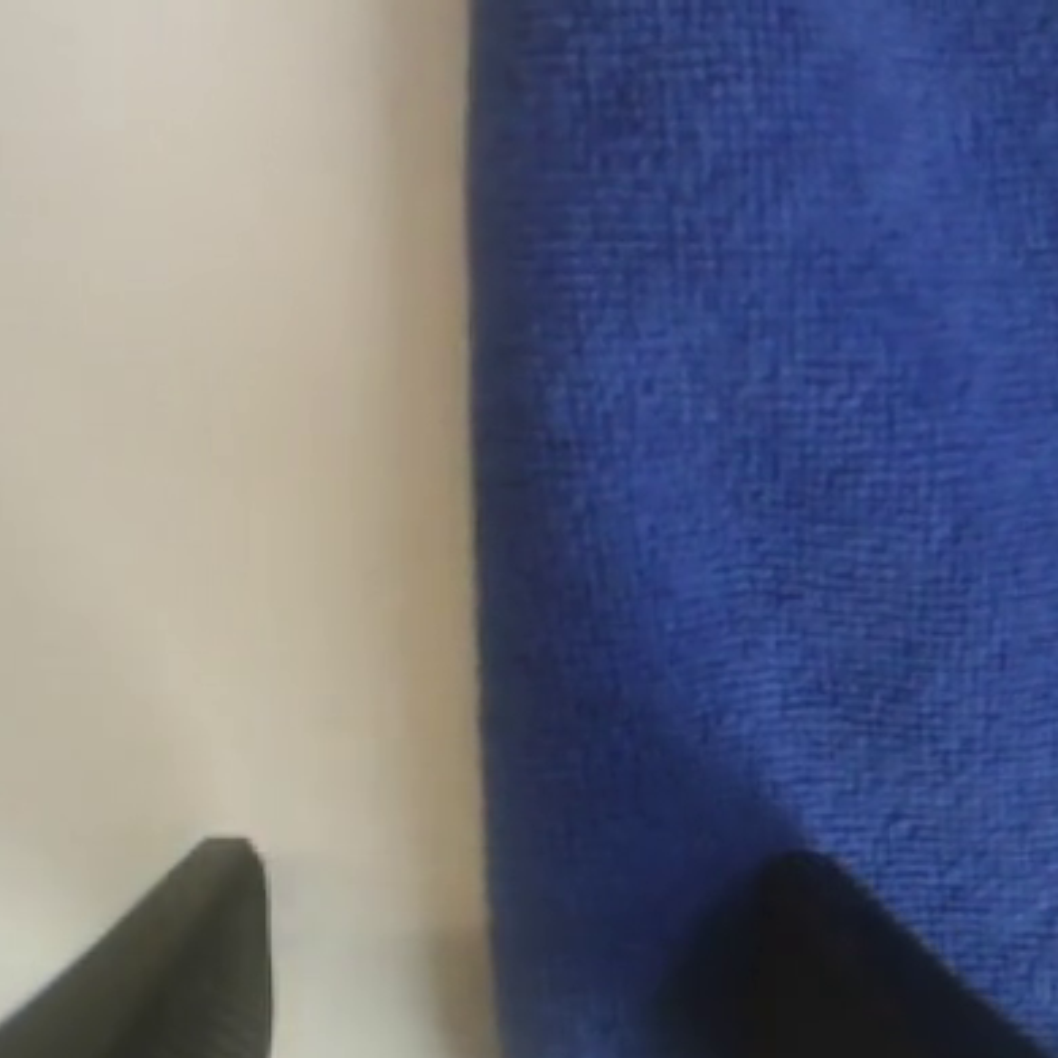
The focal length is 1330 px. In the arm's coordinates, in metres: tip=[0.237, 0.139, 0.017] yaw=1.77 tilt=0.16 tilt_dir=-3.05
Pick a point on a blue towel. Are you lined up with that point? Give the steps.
Blue towel: at (929, 340)
Where the gripper would land: (506, 951)
Offset right in the picture ≈ 0.034 m
Offset up in the picture ≈ 0.054 m
Picture right, in the arm's axes = (cos(yaw), sin(yaw)) = (cos(1.77), sin(1.77)) = (-0.198, 0.980)
Picture up, in the arm's axes = (-sin(yaw), cos(yaw)) = (-0.980, -0.198)
Move = offset right · picture right + offset up · picture up = 0.034 · (-0.198, 0.980) + 0.054 · (-0.980, -0.198) = (-0.060, 0.023) m
Target = tip + move = (0.237, 0.139) + (-0.060, 0.023) = (0.177, 0.162) m
Length of the move = √((-0.060)² + 0.023²) = 0.064 m
Lined up (within 0.02 m)? 0.064 ≥ 0.02, so no
